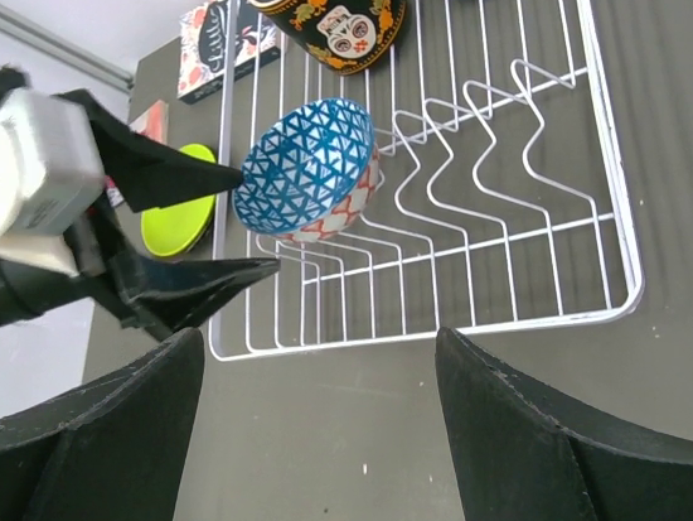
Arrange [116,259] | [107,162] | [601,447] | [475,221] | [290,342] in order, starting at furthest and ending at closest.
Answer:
[290,342] > [475,221] > [107,162] > [116,259] > [601,447]

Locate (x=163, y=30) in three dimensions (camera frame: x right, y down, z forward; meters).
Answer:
(-0.296, -0.370, 0.789)

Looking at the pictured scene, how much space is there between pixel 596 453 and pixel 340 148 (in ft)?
1.089

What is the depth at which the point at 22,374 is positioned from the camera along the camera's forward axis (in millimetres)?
764

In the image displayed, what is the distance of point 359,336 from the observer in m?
0.445

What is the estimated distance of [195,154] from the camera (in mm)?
635

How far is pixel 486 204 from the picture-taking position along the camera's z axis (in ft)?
1.301

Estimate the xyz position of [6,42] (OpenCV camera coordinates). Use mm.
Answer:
(-543, -349, 771)

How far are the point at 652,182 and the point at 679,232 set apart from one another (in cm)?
3.8

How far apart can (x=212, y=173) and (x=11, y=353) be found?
655 mm

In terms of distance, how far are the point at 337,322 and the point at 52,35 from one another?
2.409 feet

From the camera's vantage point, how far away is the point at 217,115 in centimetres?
66.6

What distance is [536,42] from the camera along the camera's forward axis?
0.396 meters

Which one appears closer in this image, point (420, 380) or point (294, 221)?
point (294, 221)

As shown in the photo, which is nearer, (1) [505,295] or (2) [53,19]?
(1) [505,295]

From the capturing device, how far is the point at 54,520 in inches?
2.55

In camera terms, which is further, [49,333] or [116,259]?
[49,333]

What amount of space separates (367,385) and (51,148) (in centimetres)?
32.5

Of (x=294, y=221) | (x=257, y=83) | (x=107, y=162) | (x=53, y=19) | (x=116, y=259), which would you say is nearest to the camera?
(x=116, y=259)

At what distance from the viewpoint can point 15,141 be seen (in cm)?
16.8

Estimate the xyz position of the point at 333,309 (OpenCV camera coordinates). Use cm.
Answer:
(-1.3, 4.7, 47.1)

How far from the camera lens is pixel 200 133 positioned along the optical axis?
68.2cm

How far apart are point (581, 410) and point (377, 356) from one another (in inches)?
13.76
